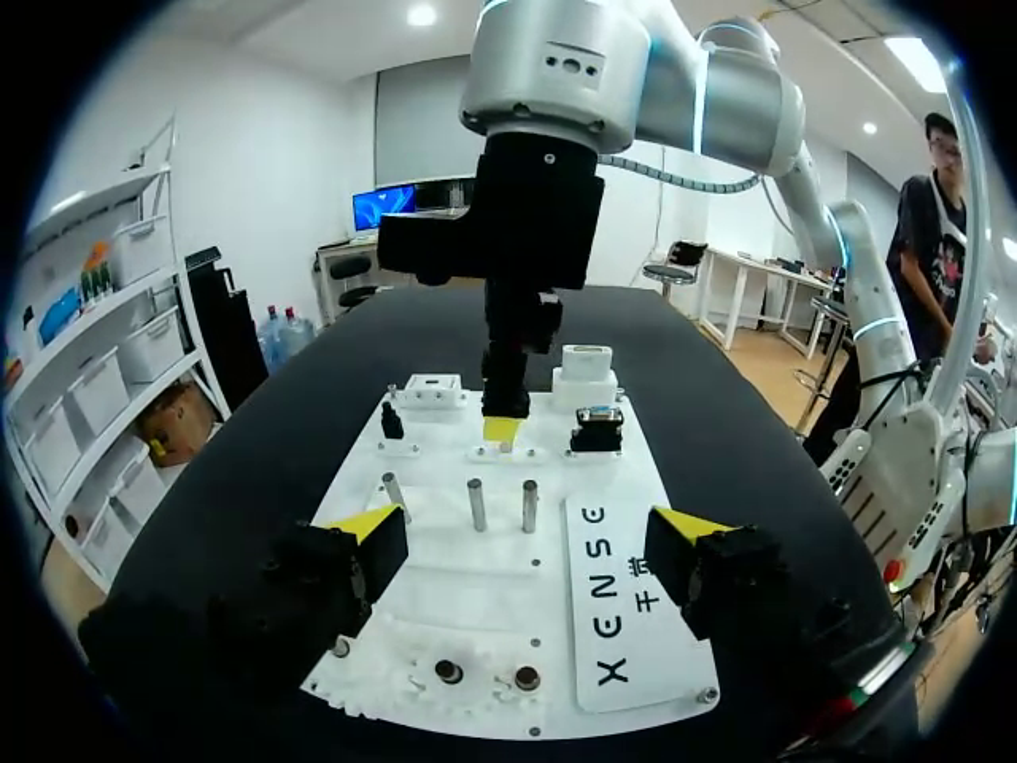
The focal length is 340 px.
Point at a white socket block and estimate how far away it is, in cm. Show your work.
Location: (583, 361)
Endpoints: (563, 363), (610, 363)
Size in the image = 610 − 563 = 47 px
Physical size ≈ 4.4 cm
Depth = focal length × physical size ÷ size in the image = 340 × 4.4 ÷ 47 = 31.8 cm
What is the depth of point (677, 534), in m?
0.089
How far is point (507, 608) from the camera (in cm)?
15.1
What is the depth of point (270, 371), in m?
1.552
